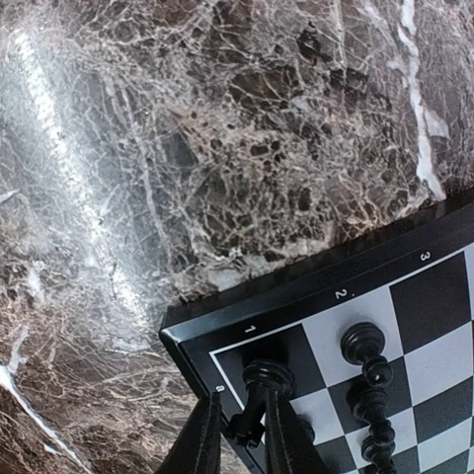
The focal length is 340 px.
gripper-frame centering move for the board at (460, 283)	right 0.079 m, then up 0.027 m
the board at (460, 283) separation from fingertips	0.087 m
